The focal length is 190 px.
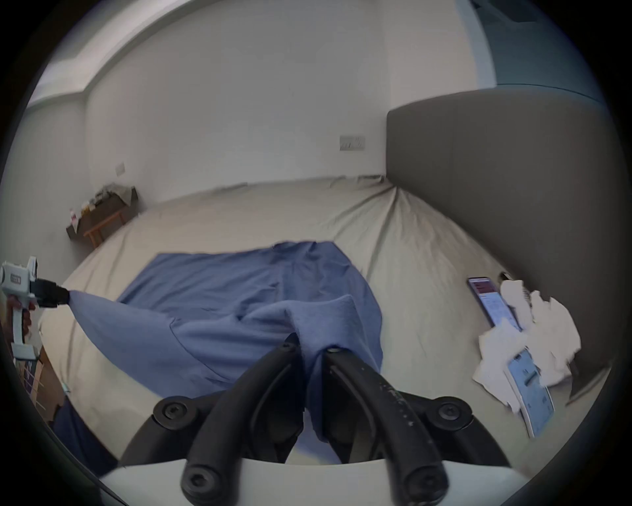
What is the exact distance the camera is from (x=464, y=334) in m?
0.228

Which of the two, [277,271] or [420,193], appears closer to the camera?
[277,271]

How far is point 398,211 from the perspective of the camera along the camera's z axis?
674mm

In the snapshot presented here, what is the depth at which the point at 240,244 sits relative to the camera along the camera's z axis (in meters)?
0.518

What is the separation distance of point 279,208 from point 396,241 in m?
0.491

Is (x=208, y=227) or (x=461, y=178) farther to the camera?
(x=208, y=227)

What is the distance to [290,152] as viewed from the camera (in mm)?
1173

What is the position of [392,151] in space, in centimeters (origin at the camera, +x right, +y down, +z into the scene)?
(49.0, -65.8, 102.7)

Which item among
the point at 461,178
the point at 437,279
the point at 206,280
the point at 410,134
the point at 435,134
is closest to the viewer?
the point at 437,279

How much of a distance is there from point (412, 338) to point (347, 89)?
140.9 cm

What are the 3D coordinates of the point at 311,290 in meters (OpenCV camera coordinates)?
(-0.009, 0.069, 0.344)

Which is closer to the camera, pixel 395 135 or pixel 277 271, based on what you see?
pixel 277 271

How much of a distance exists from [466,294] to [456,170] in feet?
1.519

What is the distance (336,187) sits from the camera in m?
1.008

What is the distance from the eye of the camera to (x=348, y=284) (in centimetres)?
34.9

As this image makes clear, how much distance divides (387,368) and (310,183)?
1.115m

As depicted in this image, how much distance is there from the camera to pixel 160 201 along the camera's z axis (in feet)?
4.208

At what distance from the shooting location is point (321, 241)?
47.6 cm

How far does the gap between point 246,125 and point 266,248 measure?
1.110 meters

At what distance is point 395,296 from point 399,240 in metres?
0.221

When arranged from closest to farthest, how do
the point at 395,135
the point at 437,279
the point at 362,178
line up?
the point at 437,279, the point at 395,135, the point at 362,178

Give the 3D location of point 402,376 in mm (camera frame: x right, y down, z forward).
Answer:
(116, 164, 198)

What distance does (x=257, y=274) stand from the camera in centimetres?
39.2
